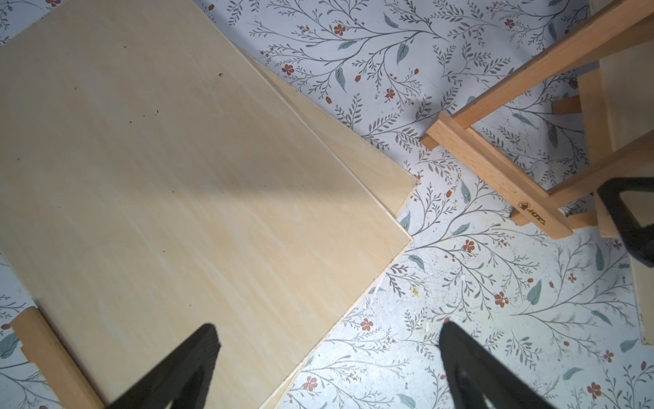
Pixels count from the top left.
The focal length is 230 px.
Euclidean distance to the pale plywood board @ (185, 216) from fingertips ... 0.197 meters
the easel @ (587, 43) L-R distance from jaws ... right 0.186 meters
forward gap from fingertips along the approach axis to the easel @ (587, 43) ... 0.132 meters
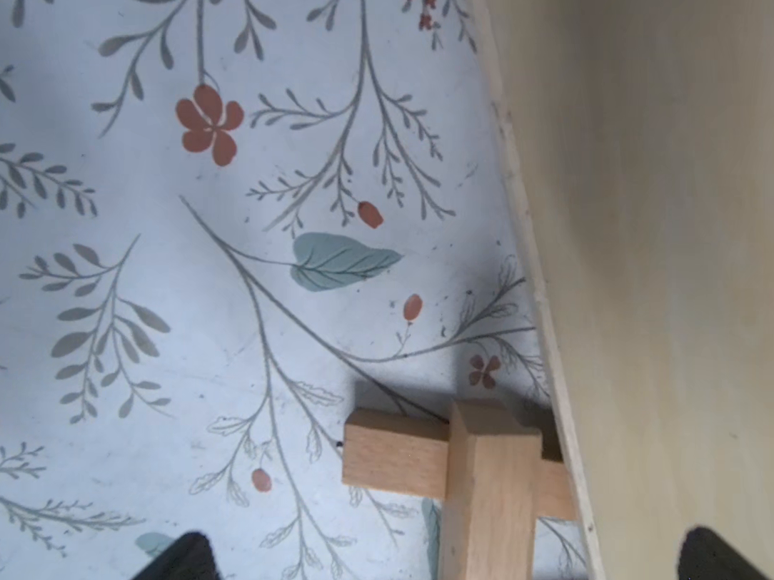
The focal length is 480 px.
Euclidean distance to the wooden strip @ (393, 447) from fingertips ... 0.054 meters
